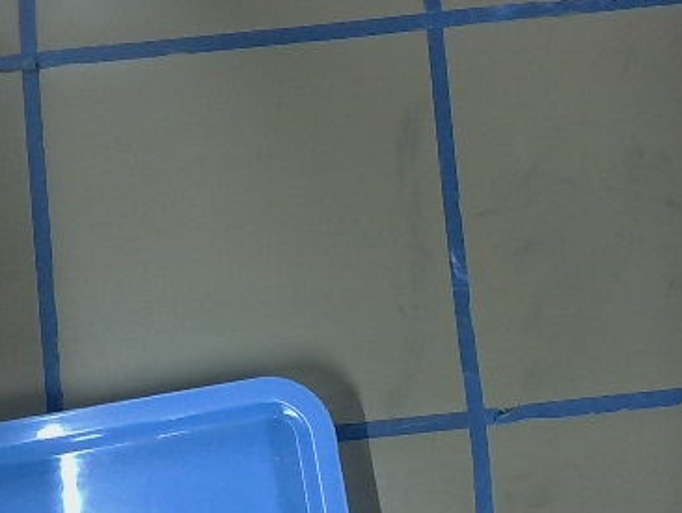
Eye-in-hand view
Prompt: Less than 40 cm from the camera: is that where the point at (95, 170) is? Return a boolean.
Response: false

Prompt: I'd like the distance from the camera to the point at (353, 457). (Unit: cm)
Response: 50.8 cm

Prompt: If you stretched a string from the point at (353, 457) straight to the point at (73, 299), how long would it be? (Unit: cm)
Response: 19.1 cm

